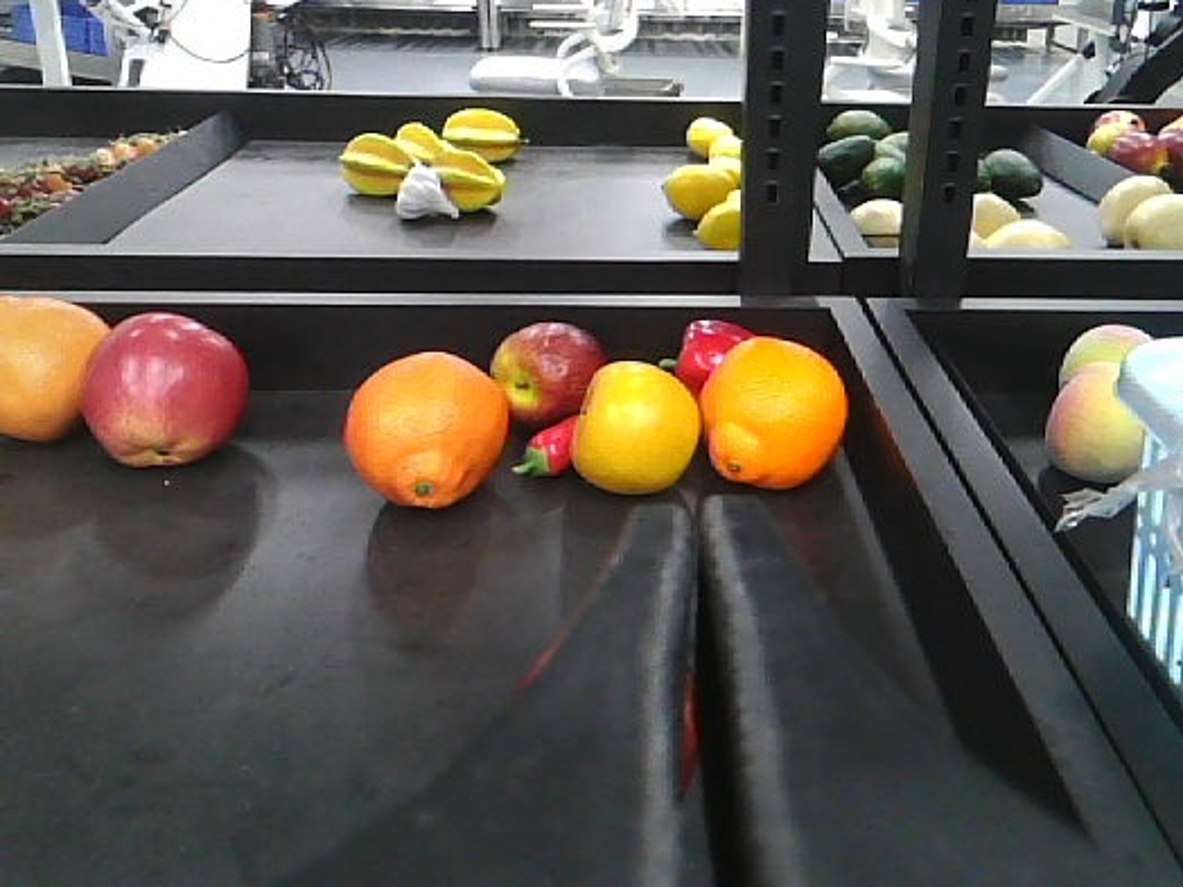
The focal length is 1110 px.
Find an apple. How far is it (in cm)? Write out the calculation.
Location: (168, 380)
Endpoints: (164, 312), (164, 463)
Size in pixels = 463 − 312 = 151 px
Physical size ≈ 9.5 cm
Depth = focal length × physical size ÷ size in pixels = 1110 × 9.5 ÷ 151 = 69.8 cm
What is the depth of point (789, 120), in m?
0.809
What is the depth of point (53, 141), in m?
1.530
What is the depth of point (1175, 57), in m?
2.396
